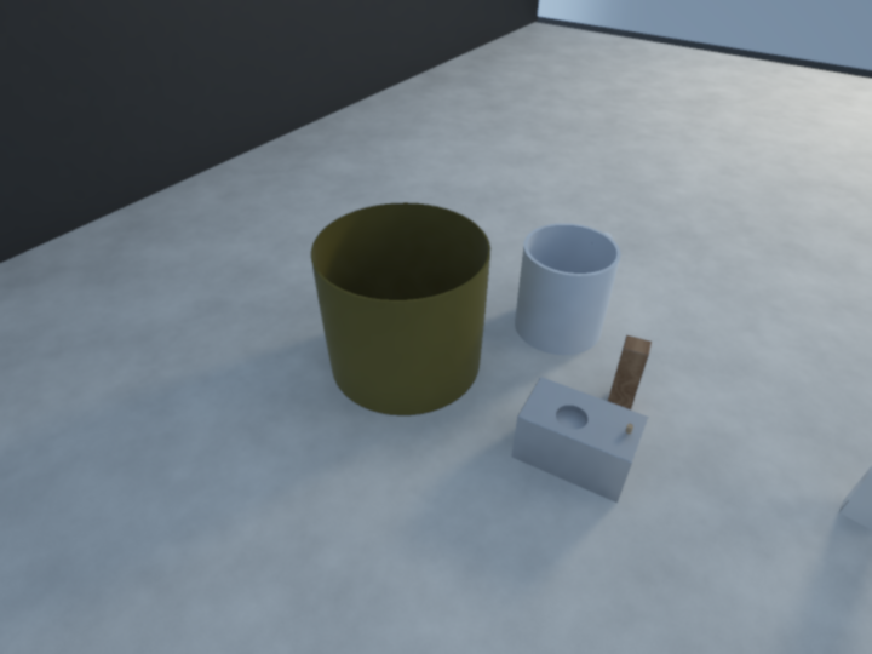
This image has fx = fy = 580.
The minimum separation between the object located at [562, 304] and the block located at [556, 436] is 0.079 m.
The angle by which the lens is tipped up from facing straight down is 49 deg.
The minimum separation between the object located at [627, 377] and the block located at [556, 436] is 0.040 m.
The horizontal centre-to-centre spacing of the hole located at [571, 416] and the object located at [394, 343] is 0.163 m.
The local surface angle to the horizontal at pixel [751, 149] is 0 deg.
